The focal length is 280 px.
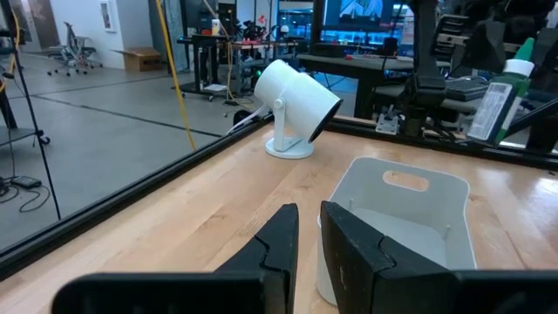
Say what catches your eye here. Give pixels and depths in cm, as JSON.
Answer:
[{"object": "tray", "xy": [410, 209], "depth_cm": 38.8}]

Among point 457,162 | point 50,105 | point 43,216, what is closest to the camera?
point 457,162

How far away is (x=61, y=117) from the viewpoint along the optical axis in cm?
298.6

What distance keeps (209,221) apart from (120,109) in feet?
11.72

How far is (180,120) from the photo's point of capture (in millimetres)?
3085

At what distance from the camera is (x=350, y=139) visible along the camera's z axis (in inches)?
27.11

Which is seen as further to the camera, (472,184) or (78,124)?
(78,124)

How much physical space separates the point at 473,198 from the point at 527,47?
0.25 m

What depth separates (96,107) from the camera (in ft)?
10.97

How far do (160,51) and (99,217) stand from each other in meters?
5.64

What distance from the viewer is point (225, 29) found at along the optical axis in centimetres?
354.5

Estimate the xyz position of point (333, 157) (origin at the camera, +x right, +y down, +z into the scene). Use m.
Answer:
(0.108, -0.005, 0.588)

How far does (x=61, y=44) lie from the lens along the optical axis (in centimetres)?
484.8

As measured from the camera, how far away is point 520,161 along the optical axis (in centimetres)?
61.4

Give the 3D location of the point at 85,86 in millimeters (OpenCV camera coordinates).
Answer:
(-2992, -1113, 4259)

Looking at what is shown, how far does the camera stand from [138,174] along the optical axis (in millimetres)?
1987

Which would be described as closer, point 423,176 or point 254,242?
point 254,242

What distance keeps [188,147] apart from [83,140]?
938 millimetres
